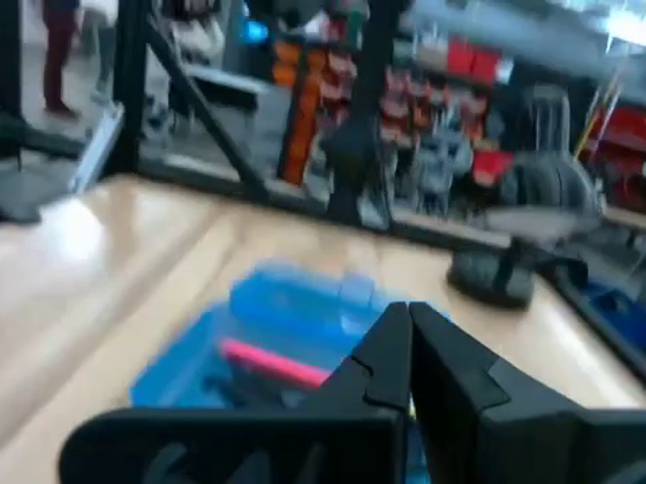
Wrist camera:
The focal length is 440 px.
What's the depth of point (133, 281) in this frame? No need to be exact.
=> I'd estimate 44 cm.
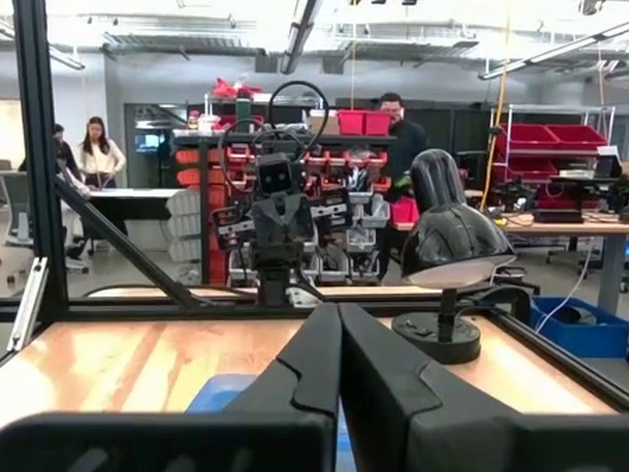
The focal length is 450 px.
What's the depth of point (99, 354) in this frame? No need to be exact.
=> I'd estimate 59 cm.
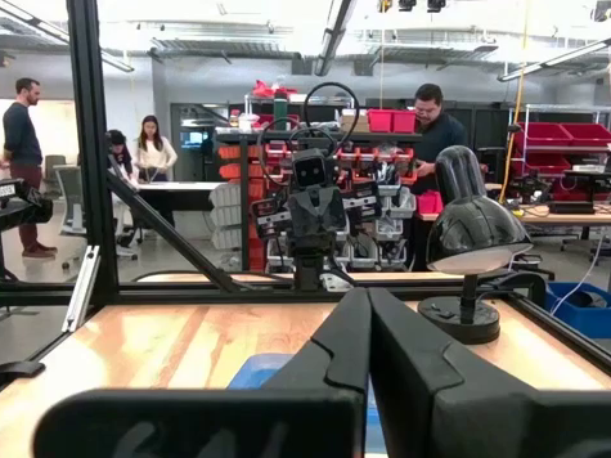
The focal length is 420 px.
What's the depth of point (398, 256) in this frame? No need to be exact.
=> I'd estimate 224 cm.
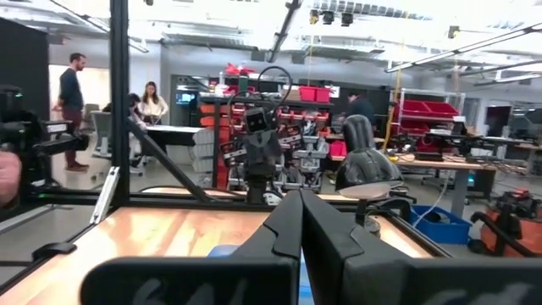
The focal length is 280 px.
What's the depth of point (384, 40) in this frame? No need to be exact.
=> I'd estimate 434 cm.
